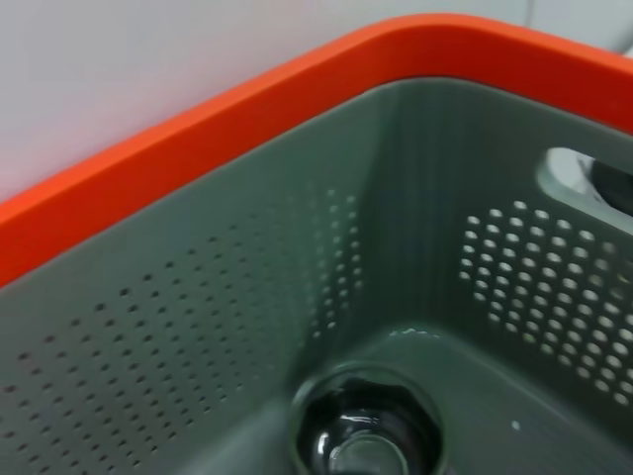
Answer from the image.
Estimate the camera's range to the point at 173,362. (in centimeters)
26.7 centimeters

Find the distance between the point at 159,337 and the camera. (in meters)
0.253 meters

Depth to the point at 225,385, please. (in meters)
0.302 meters

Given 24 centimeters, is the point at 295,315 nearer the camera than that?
no

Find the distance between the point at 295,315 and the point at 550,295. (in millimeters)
123 millimeters

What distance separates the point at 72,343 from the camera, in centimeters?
22.4 centimeters

